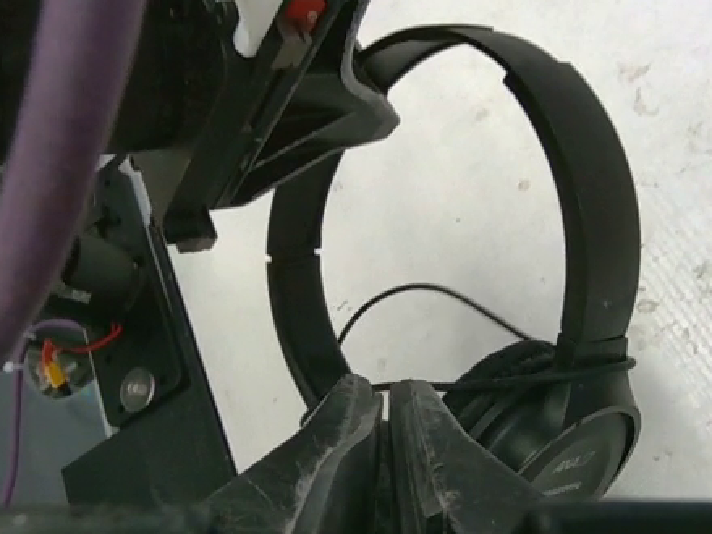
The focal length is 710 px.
the black headphones at column 541, row 402 left-right relation to gripper ... right
the black headphones at column 541, row 402 camera depth (centimetres) ... 19
